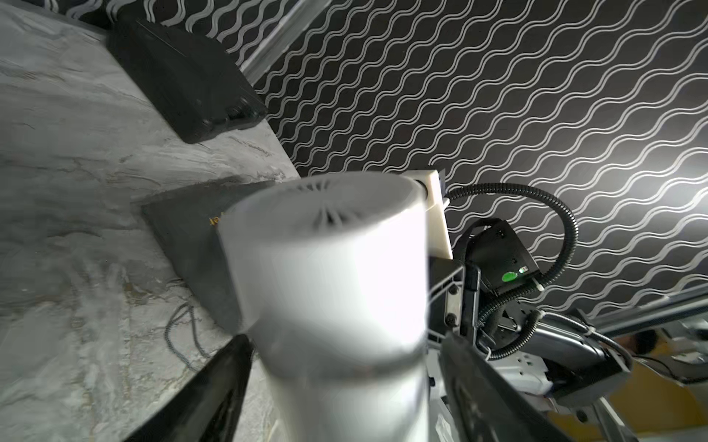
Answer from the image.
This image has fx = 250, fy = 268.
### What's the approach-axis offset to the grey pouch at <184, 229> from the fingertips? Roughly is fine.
22 cm

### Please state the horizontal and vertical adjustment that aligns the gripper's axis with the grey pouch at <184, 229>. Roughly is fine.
22 cm to the left / 8 cm down

